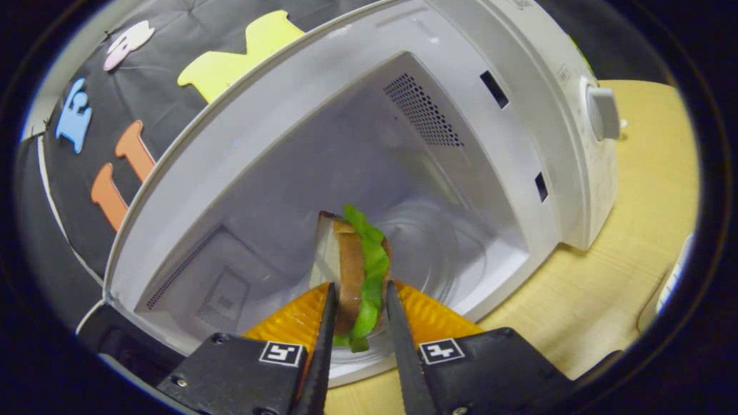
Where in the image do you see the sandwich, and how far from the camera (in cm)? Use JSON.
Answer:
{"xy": [360, 268], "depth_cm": 12.3}

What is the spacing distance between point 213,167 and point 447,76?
115mm

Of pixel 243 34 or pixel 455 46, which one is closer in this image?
pixel 455 46

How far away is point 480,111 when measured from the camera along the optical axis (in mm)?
95

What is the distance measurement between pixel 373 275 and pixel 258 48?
0.533 metres

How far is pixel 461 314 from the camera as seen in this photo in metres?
0.149

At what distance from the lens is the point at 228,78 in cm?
33.7

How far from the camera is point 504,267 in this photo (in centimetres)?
15.4

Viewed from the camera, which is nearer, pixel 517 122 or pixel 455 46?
pixel 455 46

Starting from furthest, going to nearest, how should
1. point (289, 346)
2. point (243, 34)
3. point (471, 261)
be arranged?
point (243, 34) → point (471, 261) → point (289, 346)

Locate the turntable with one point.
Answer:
[441,253]

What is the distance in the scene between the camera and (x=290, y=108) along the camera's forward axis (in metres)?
0.078

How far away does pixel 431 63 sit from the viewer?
0.081 m

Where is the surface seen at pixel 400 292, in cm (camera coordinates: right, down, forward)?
(1.9, 5.7, 12.5)

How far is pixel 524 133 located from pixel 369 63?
9.7cm

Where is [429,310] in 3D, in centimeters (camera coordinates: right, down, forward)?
(3.1, 5.9, 10.2)

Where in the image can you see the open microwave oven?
(520, 96)

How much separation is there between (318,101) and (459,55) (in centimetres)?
7.4

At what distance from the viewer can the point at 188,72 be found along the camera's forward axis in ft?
0.962

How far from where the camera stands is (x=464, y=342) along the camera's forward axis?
0.064 metres
